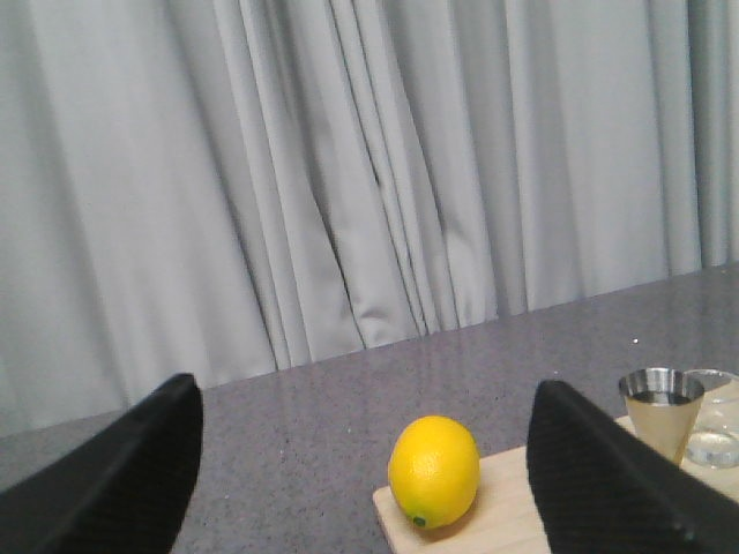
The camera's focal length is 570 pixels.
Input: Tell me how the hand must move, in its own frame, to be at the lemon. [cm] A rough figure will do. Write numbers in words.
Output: Right: five centimetres, then down: twenty centimetres, then forward: twenty-three centimetres
